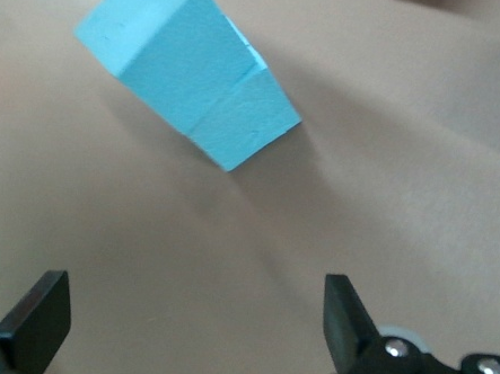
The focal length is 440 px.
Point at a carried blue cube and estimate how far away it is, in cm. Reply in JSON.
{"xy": [157, 32], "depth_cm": 19.7}
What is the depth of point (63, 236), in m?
0.33
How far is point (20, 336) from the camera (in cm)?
11.5
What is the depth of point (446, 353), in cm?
18.9
